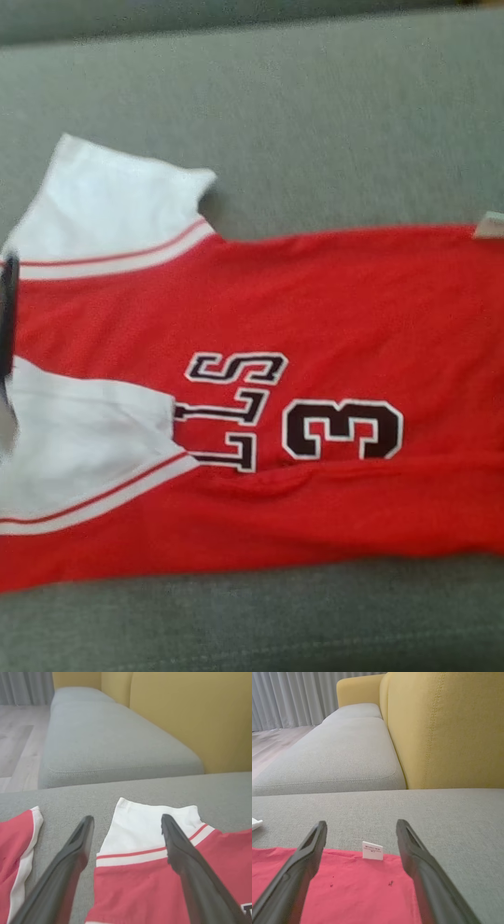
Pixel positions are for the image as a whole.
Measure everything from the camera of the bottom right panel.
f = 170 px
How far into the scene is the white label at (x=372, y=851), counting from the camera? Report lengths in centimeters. 22.0 centimeters
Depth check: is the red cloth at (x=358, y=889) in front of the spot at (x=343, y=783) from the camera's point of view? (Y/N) Y
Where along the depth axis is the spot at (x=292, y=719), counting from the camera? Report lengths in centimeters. 340.4 centimeters
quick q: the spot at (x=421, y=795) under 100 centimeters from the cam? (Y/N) Y
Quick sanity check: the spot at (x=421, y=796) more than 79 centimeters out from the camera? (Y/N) N
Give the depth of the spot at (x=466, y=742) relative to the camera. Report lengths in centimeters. 45.2 centimeters
